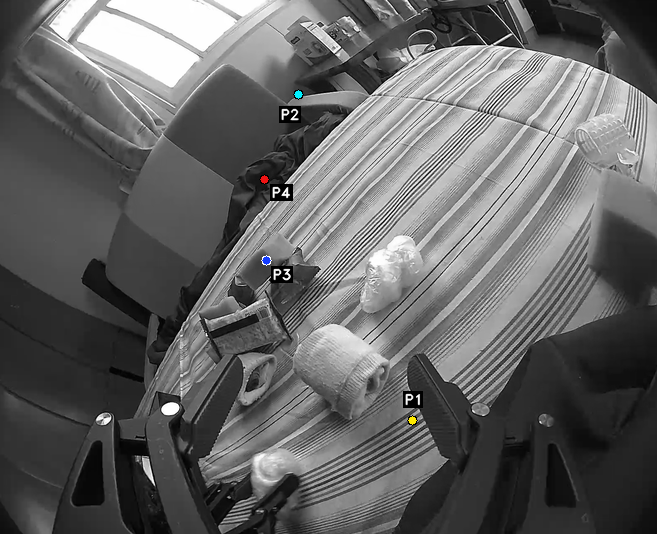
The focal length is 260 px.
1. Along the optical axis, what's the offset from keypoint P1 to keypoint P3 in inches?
about 5.6 in
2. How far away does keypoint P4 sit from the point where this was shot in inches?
about 24.7 in
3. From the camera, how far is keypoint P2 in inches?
about 42.1 in
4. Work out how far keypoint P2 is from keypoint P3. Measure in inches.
about 45.9 in
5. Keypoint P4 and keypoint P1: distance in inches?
about 24.7 in
